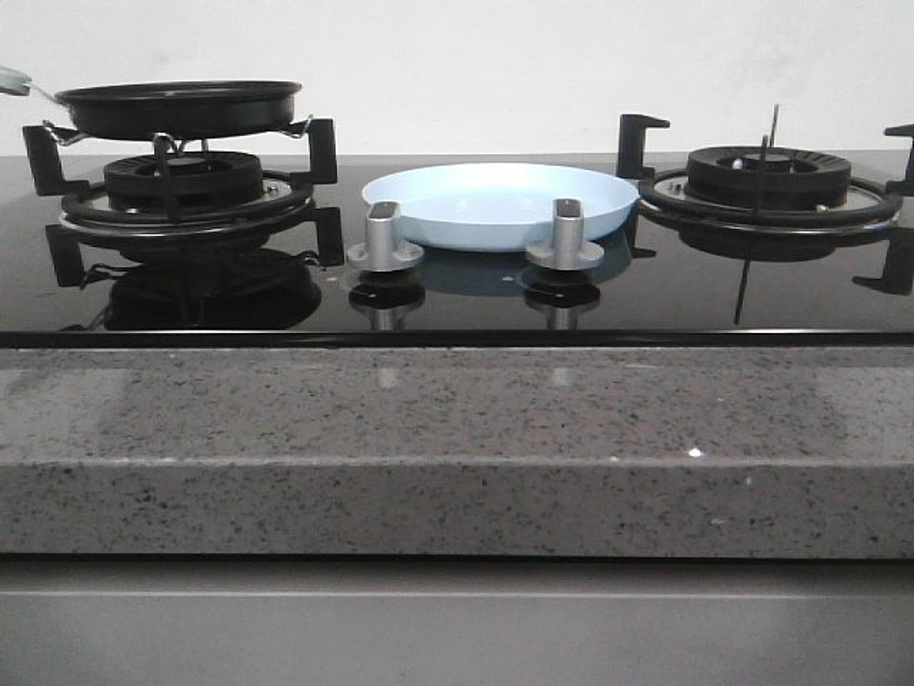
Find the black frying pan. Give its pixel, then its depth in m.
(150, 109), 0.438 m
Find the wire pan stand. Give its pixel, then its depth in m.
(57, 135), 0.503 m
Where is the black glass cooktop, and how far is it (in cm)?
(659, 283), 83.5 cm
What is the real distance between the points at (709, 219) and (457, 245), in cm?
17.9
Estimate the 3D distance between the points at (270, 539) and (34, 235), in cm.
75.8
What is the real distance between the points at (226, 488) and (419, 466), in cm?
6.7
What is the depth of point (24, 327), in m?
0.878
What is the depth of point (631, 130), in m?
0.548
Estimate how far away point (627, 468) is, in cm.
23.4
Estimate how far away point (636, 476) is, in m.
0.234
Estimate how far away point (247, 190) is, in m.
0.509
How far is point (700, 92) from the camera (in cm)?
76.1
